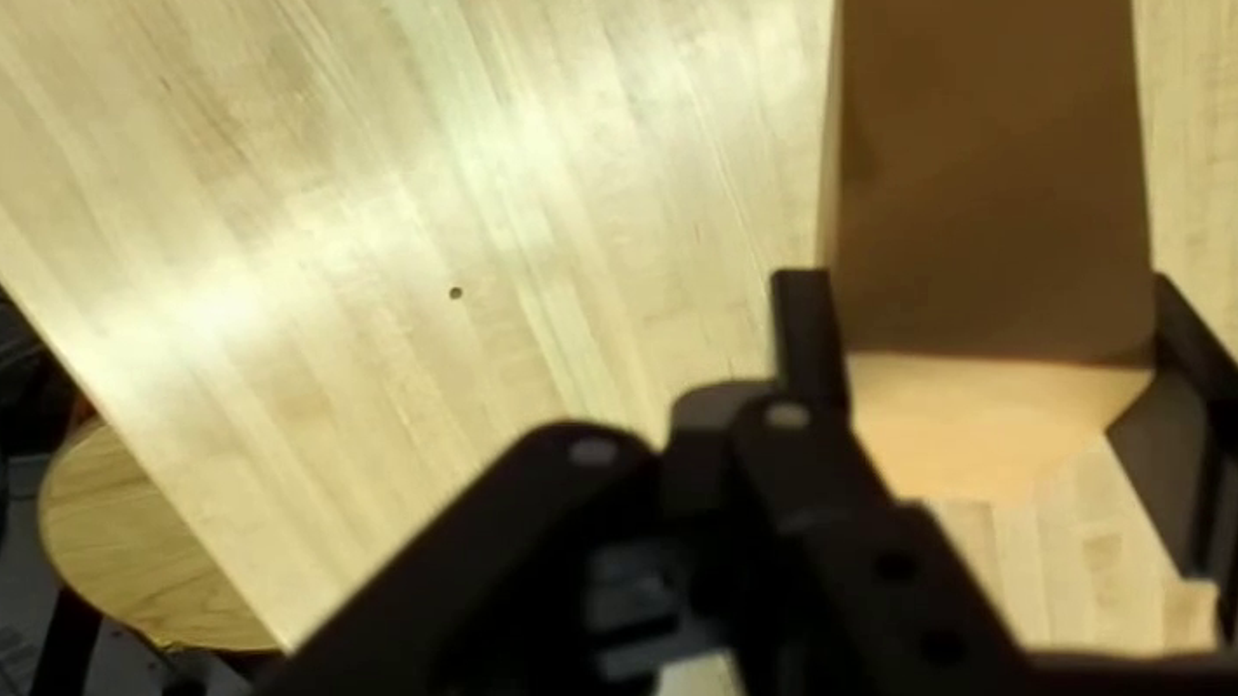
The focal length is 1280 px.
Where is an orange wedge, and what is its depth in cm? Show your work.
Location: (989, 112)
Opposite edges: (826, 174), (1146, 174)
Span in pixels = 1146 - 826 = 320 px
Real span ~ 4.0 cm
Depth = focal length * real span / span in pixels = 1280 * 4.0 / 320 = 16.0 cm
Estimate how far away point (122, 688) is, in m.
1.897
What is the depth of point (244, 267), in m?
0.568
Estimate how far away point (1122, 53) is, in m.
0.167
